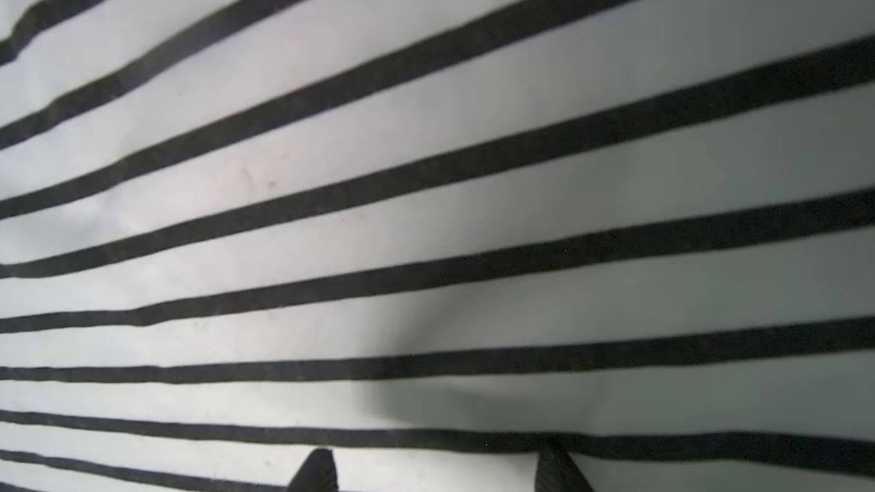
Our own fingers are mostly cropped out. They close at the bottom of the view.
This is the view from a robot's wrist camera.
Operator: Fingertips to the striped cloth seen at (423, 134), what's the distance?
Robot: Something like 6.3 centimeters.
